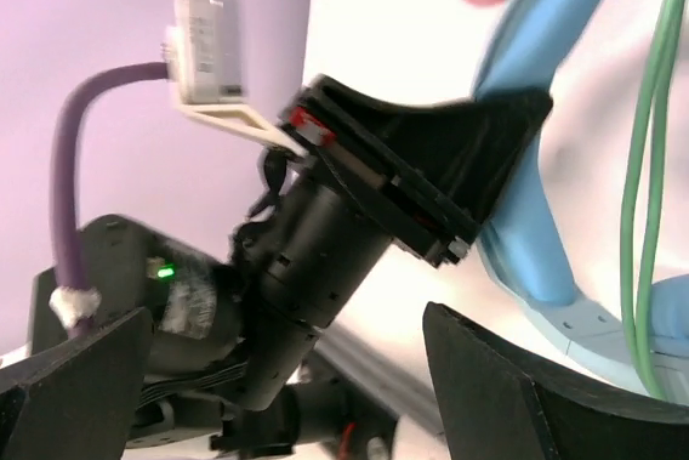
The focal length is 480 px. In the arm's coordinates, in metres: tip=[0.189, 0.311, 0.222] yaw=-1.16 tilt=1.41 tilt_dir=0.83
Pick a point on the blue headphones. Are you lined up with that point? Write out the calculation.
Blue headphones: pixel (547, 16)
Spot straight below the gripper: (686, 331)
Offset right in the image ≈ 0.025 m (measured in the arm's xy plane; from this camera angle, the point appears left of the landing spot)
Offset up in the image ≈ 0.124 m
Image right, in the arm's axes = (cos(yaw), sin(yaw)) = (cos(-1.16), sin(-1.16)) = (0.399, -0.917)
Image up, in the arm's axes = (-sin(yaw), cos(yaw)) = (0.917, 0.399)
Move = offset right × image right + offset up × image up = 0.025 × (0.399, -0.917) + 0.124 × (0.917, 0.399) = (0.124, 0.027) m
Goal = tip + move = (0.189, 0.311) + (0.124, 0.027) = (0.313, 0.338) m
Length of the move = √(0.124² + 0.027²) = 0.127 m
Lined up (within 0.02 m)? 0.127 ≥ 0.02, so no
